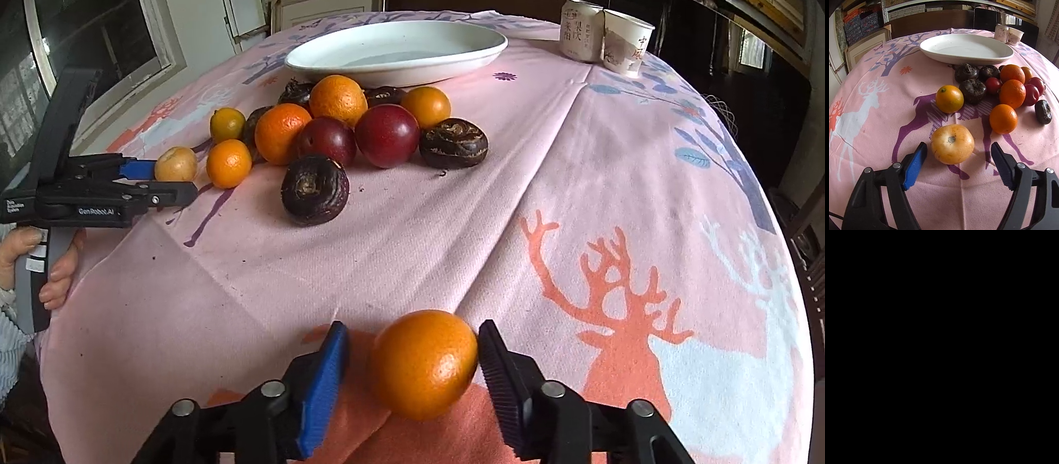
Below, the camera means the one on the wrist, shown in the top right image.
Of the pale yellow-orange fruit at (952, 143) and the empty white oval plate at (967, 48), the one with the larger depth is the empty white oval plate.
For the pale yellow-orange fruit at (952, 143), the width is 41 millimeters.
